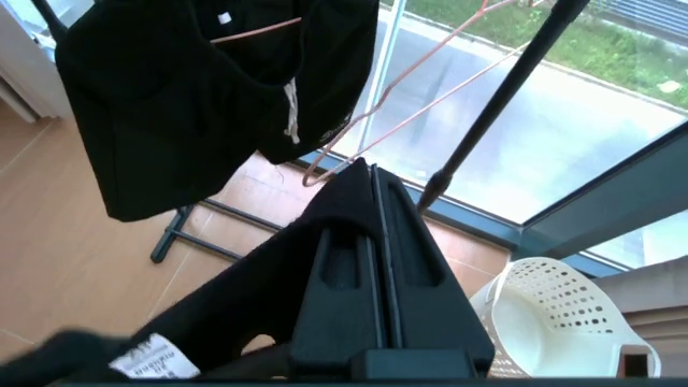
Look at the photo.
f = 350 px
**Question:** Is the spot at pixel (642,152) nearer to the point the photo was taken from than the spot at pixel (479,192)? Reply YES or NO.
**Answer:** YES.

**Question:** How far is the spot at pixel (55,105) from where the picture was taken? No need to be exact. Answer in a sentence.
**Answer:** The estimated depth of the spot at pixel (55,105) from the camera is 1356 millimeters.

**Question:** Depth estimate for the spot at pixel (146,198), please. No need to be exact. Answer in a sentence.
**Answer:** The distance between the lens and the spot at pixel (146,198) is 611 millimeters.

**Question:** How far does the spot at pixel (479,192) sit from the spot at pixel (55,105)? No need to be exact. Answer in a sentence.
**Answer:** The distance separating the spot at pixel (55,105) and the spot at pixel (479,192) is roughly 1722 millimeters.

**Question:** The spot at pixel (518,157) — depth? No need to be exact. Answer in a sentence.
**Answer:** The camera sees the spot at pixel (518,157) at a depth of 1161 millimeters.

